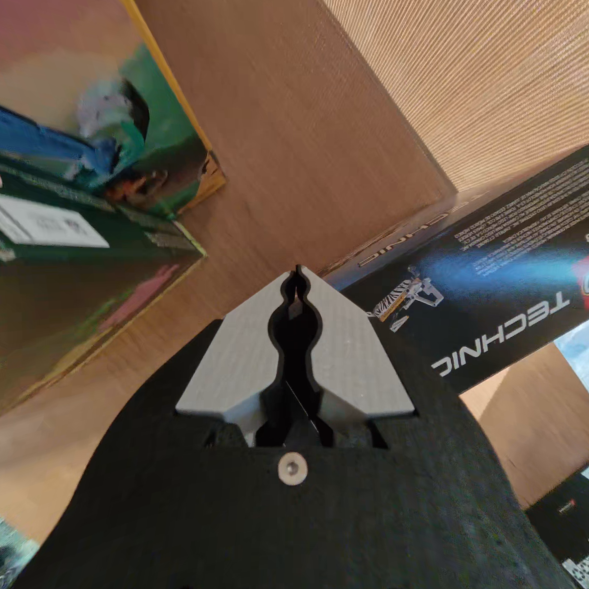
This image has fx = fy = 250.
[request] Which sits in front relative to the camera, point (269, 269) or point (35, 228)?
[reply] Point (35, 228).
[request] Give the depth of point (267, 123) relative to the camera. Use inches.
[reply] 9.7 in.
[request] What depth would a depth sensor at the camera report for point (370, 53)? Use inches.
[reply] 9.9 in.
[request] How far away from the viewer does point (302, 15) sit? Use inches.
[reply] 9.3 in.
[request] If you measured straight from point (215, 46) to point (267, 123) with a ruler, what would you get? Use inches.
[reply] 3.1 in.
[request] Along the viewing direction, how far away is point (215, 46)? Use inches.
[reply] 9.2 in.
[request] What is the distance between point (302, 15) and point (269, 269), measured point to point? Use inches.
[reply] 9.4 in.
